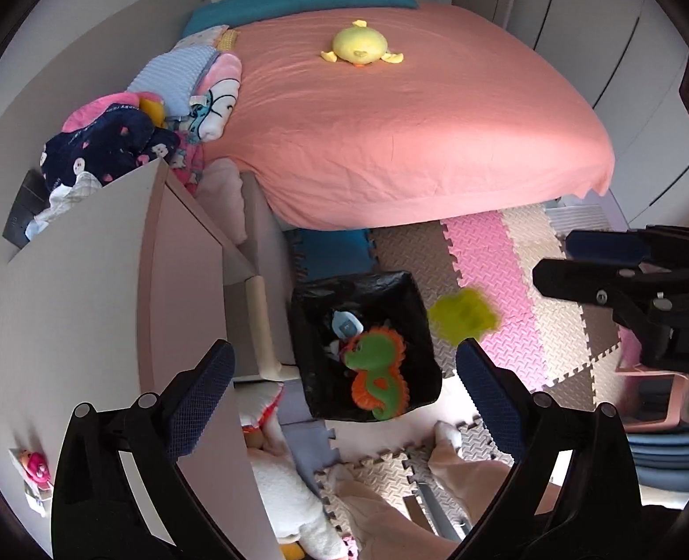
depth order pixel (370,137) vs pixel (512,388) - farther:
pixel (370,137)
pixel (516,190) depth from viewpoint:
826 millimetres
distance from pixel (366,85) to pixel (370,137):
217 millimetres
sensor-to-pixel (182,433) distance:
62 millimetres
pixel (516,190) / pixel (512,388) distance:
1022 millimetres
